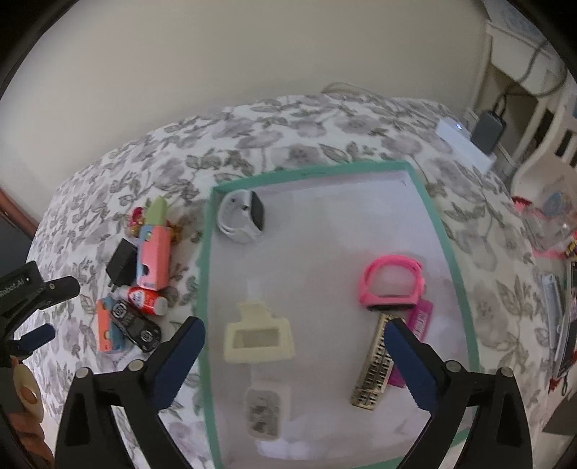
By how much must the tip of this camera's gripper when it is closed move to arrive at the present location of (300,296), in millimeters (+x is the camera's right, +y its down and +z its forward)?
(6, 1, 68)

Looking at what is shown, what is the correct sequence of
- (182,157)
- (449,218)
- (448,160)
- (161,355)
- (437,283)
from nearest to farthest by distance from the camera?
(161,355) → (437,283) → (449,218) → (448,160) → (182,157)

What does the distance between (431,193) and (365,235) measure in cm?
11.7

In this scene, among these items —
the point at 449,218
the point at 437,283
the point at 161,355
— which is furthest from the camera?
the point at 449,218

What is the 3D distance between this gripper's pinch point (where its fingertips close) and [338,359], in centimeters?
7.5

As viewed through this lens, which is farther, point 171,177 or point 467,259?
point 171,177

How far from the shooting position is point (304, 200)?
0.791 feet

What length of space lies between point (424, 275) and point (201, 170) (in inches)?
12.57

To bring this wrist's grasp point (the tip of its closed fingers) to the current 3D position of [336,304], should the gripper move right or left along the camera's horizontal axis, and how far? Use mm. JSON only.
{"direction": "right", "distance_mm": 38}

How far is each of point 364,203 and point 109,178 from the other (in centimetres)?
52.0

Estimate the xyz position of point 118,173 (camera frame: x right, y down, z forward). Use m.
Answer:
(-0.380, -0.176, 0.349)

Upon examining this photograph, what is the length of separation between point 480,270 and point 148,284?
1.208 feet

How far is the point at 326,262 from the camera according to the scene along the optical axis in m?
0.208

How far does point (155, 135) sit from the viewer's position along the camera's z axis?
38.4 centimetres

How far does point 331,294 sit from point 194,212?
0.639 feet

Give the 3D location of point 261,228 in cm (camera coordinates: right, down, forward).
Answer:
(-3.1, -2.7, 22.6)

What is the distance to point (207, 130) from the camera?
0.344 m

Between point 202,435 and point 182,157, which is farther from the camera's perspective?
point 182,157

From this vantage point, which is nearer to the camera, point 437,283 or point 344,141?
point 437,283

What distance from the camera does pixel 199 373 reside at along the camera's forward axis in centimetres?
14.9

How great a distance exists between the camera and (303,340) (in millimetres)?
180

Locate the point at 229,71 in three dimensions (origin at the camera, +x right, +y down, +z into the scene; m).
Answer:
(-0.129, -0.372, 0.325)

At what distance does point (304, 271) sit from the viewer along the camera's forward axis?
8.14 inches

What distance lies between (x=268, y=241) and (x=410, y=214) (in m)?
0.159

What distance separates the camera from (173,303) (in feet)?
0.691

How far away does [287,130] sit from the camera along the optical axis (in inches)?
12.13

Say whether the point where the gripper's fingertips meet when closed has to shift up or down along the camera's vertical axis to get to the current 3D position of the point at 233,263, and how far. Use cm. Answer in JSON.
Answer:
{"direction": "up", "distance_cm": 2.7}
